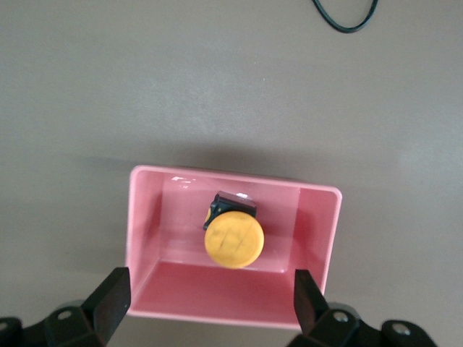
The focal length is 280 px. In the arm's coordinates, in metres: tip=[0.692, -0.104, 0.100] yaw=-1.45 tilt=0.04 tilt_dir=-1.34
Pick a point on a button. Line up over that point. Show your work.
Button: at (233, 238)
Spot straight below the gripper: (215, 261)
Gap right in the image: about 0.012 m
Gap up in the image: about 0.016 m
Image right, in the arm's axes = (cos(yaw), sin(yaw)) = (cos(-1.45), sin(-1.45)) = (0.121, -0.993)
Image up, in the arm's axes = (-sin(yaw), cos(yaw)) = (0.993, 0.121)
Move = gap right * image right + gap up * image up = 0.012 * (0.121, -0.993) + 0.016 * (0.993, 0.121) = (0.017, -0.010) m
Goal = tip + move = (0.692, -0.104) + (0.017, -0.010) = (0.709, -0.114) m
Distance to move = sqrt(0.017^2 + (-0.010)^2) = 0.01972 m
Lined up already (within 0.02 m)? 0.01972 < 0.02, so yes
